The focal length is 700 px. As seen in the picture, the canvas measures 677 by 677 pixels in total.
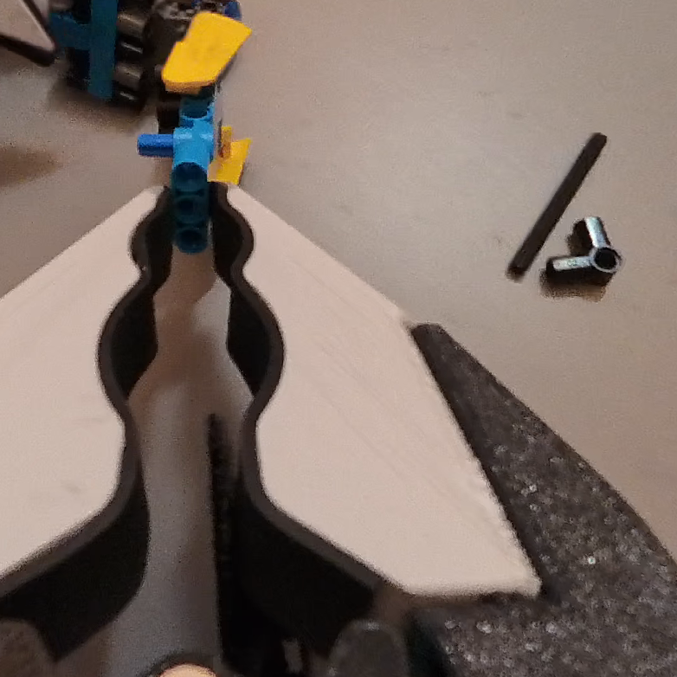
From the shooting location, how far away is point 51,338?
8.8 centimetres

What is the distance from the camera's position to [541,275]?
18.9 cm

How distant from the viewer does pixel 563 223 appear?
0.195 meters

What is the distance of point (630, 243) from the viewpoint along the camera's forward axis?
19.4 centimetres

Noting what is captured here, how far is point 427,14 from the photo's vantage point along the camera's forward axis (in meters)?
0.213

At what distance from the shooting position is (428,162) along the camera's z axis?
19.7 centimetres
